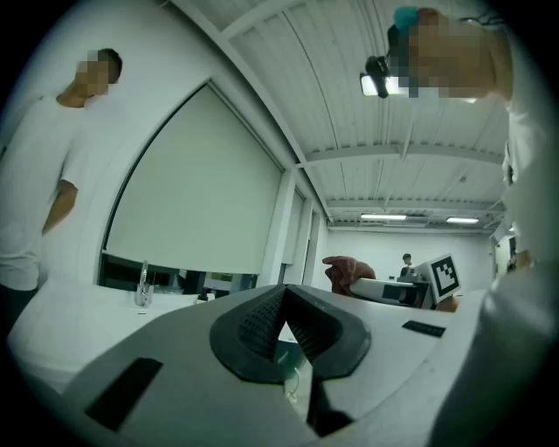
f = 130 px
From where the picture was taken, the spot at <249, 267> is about 1443 millimeters away.
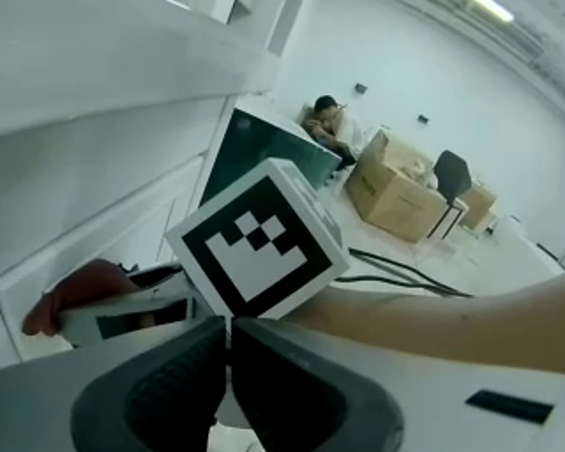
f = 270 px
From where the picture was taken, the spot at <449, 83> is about 3667 millimeters away.
